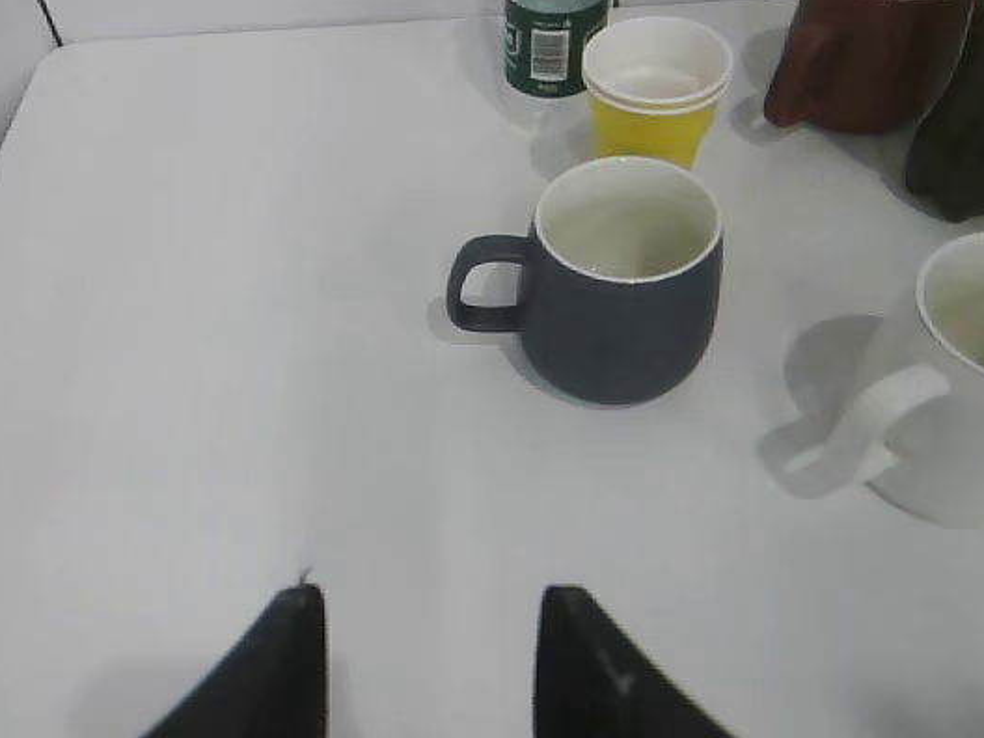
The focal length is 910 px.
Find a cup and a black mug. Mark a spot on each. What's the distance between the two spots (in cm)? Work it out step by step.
Cup: at (917, 431), depth ≈ 35.1 cm
Black mug: at (612, 317), depth ≈ 37.4 cm
Gap across the image ≈ 11.9 cm
Depth gap = 37.4 − 35.1 = 2.3 cm
Distance = √(gap across the image² + depth gap²) = √(11.9² + 2.3²) = 12.1 cm
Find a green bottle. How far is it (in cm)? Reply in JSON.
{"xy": [548, 25], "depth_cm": 49.7}
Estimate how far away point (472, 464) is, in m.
0.412
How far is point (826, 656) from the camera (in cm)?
34.8
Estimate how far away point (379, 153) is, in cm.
55.4
